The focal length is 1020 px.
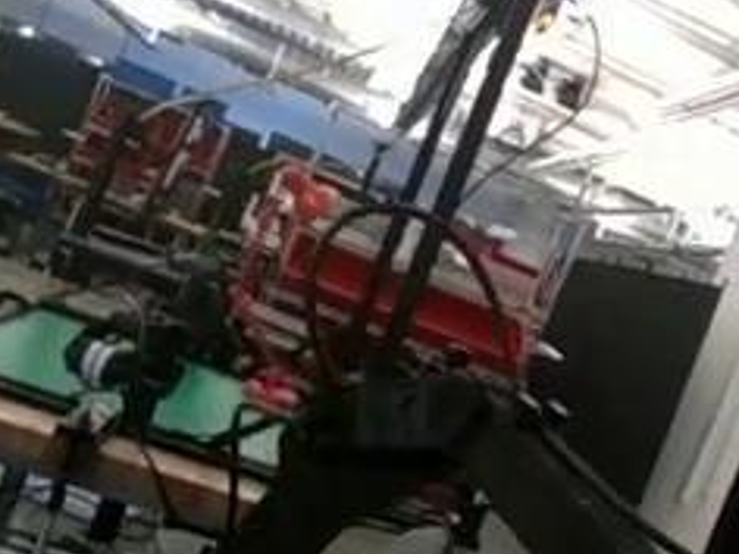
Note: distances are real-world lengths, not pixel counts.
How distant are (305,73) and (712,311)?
7.875 feet

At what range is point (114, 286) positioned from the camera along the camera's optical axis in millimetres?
3210

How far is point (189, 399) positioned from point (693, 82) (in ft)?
12.770

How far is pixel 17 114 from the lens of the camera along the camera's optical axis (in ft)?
18.313

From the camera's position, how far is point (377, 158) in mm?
5383

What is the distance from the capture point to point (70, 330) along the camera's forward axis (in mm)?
2561

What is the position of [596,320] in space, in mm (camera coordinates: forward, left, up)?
(4861, -1101, -206)

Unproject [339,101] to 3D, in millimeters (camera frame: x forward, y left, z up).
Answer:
(5502, 120, 886)

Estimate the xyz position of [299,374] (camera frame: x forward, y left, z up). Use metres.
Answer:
(2.558, 0.161, -0.240)

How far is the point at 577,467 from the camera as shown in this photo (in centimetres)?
47.3

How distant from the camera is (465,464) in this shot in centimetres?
50.1

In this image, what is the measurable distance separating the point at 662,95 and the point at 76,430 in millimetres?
4213

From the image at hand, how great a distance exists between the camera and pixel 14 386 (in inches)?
73.66

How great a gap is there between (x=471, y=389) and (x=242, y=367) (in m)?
1.981

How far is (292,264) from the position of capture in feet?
9.234

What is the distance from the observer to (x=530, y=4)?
1.805 metres

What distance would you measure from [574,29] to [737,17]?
0.808m
